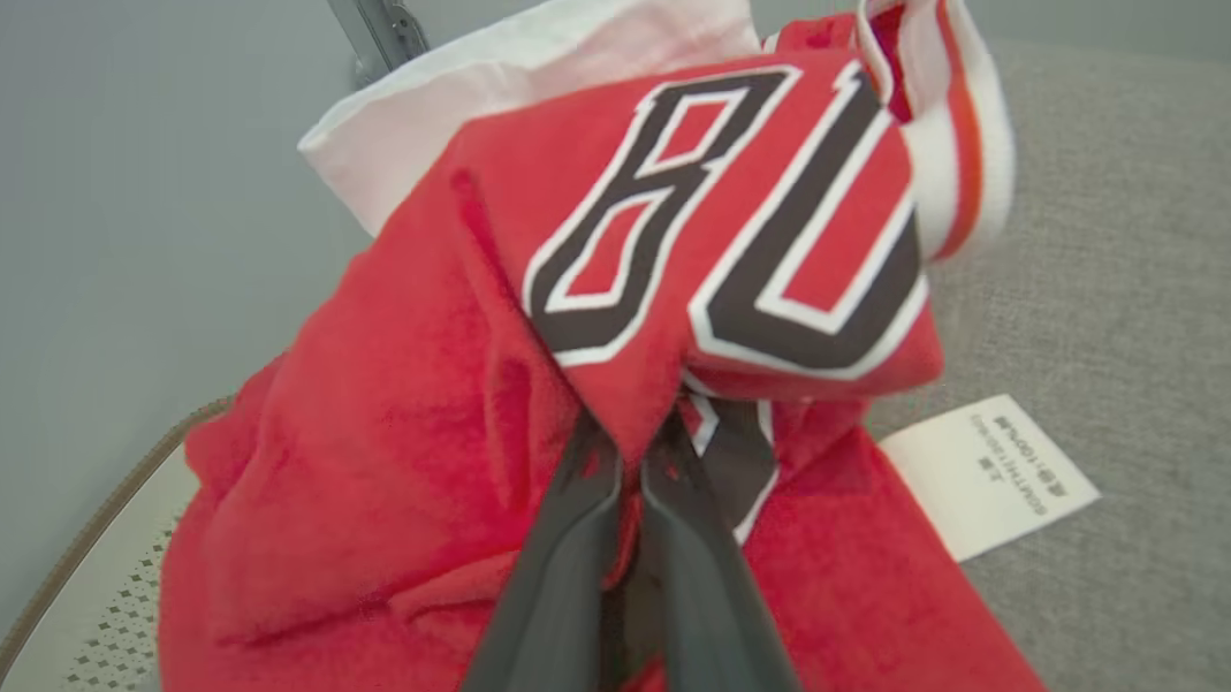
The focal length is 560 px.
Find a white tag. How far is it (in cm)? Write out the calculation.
Location: (995, 483)
Edge pixels: (950, 411), (1030, 531)
Apparent span = √((1030 - 950)² + (531 - 411)²) = 144 px
Actual span ≈ 2.9 cm
Distance = focal length × actual span / apparent span = 560 × 2.9 / 144 = 11.3 cm
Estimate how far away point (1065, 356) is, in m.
0.13
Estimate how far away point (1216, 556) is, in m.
0.10
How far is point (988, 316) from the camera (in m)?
0.14
